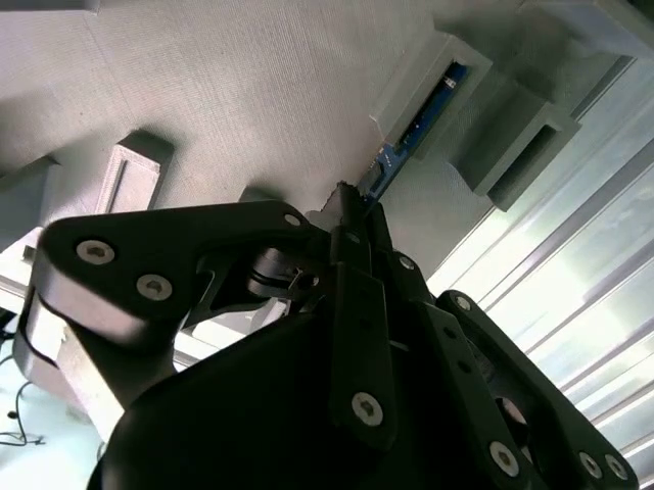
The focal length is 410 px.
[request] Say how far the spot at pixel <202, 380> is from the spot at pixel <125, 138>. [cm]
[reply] about 11.3 centimeters
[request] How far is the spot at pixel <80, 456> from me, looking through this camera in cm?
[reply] about 156.5 centimeters
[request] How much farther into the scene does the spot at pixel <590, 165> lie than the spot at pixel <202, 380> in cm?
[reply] about 9.4 centimeters
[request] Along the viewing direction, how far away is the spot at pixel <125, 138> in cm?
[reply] about 14.6 centimeters
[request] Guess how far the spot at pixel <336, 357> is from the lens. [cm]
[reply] about 7.3 centimeters
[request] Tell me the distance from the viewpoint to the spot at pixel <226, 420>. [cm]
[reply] about 6.1 centimeters
